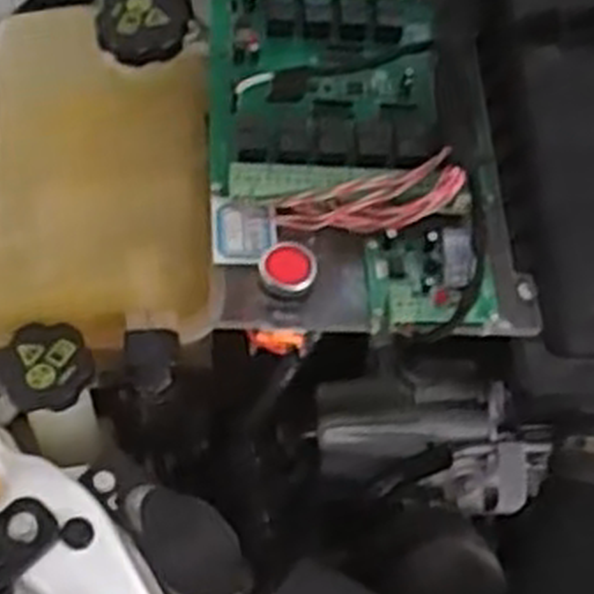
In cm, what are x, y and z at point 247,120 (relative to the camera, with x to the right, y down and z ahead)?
(-2.7, -9.6, 57.6)

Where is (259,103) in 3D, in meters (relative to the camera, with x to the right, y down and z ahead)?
(-0.021, -0.106, 0.576)

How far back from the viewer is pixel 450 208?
54.4cm

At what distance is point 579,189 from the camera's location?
0.546 metres

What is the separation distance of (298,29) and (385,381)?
0.218 m

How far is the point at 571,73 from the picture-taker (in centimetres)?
57.3

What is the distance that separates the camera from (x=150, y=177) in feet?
1.890

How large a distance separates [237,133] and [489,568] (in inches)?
11.60

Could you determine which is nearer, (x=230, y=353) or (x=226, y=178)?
(x=226, y=178)

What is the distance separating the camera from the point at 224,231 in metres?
0.548

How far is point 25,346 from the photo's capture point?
0.571 m

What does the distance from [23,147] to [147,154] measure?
0.250 ft

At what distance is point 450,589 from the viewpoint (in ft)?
2.022

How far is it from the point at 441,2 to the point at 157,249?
23.8 cm

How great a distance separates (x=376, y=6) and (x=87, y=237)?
0.706 ft

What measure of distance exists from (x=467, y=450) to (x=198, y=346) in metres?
0.178

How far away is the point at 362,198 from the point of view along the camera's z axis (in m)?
0.539

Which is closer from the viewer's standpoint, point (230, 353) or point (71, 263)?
point (71, 263)

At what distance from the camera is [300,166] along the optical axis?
0.555 meters

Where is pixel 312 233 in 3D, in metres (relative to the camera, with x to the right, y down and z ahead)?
(0.008, -0.032, 0.539)
